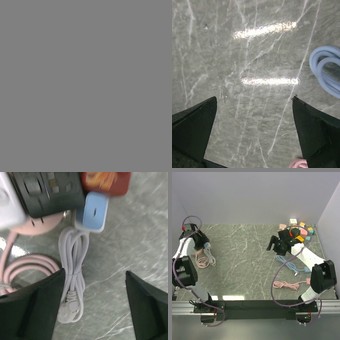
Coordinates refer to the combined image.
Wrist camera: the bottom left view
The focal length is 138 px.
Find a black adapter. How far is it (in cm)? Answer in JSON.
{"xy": [48, 189], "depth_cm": 13.3}
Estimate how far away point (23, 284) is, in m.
0.238
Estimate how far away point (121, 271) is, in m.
0.299
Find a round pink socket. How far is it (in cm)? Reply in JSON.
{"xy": [37, 226], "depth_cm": 19.3}
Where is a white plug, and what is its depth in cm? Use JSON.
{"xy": [3, 203], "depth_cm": 12.6}
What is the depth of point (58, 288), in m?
0.123
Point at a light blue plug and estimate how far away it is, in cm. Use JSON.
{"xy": [92, 212], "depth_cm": 16.7}
